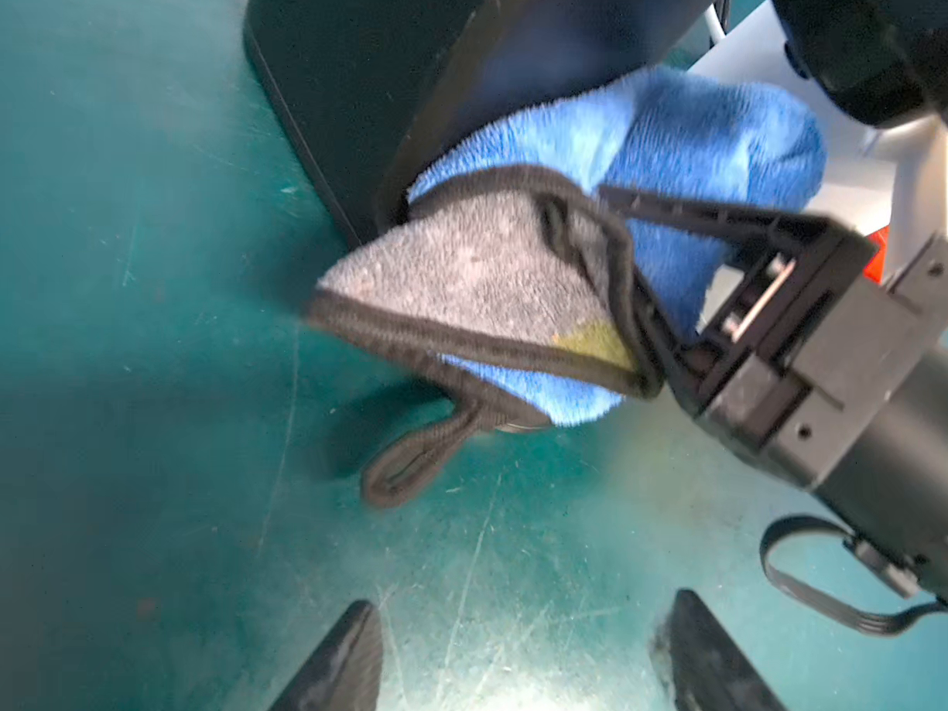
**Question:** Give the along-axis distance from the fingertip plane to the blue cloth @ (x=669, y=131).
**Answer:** Estimated 0.121 metres.

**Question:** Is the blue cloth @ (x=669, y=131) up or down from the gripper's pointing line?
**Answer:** The gripper should go up.

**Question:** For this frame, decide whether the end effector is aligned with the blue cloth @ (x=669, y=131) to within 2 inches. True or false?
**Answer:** False.

